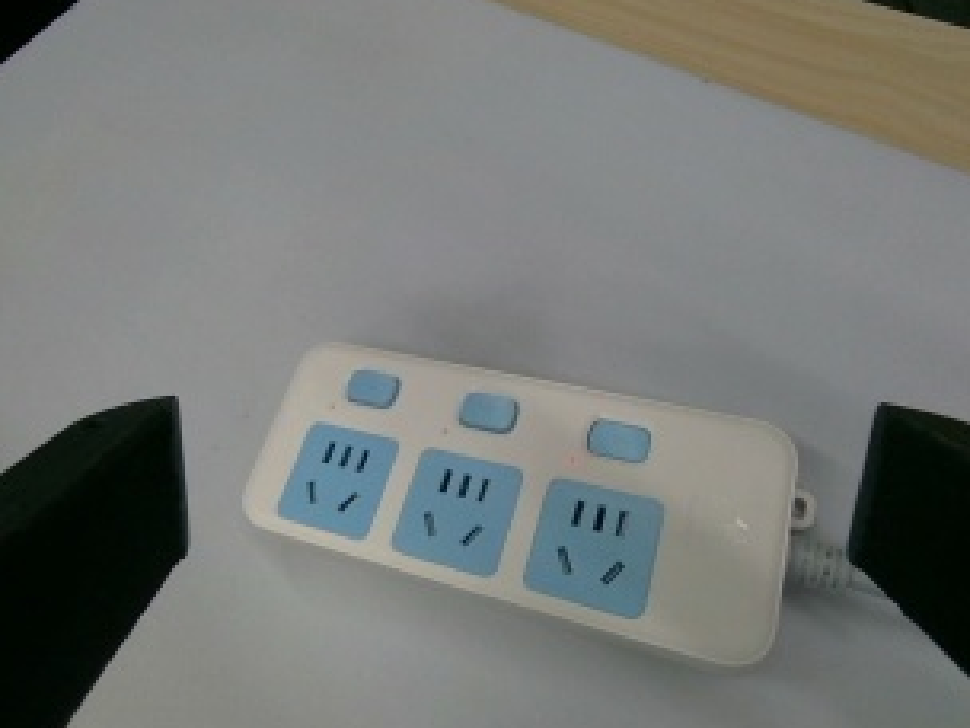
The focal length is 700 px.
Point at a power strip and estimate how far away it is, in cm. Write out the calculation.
Position in the image: (585, 502)
Edge pixels: (278, 413), (784, 558)
Size in pixels = sqrt((784 - 278)^2 + (558 - 413)^2) = 526 px
Physical size: about 16.3 cm
Depth = focal length * physical size / size in pixels = 700 * 16.3 / 526 = 21.7 cm
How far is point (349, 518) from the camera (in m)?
0.22
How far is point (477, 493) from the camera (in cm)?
21.3
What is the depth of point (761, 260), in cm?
25.7
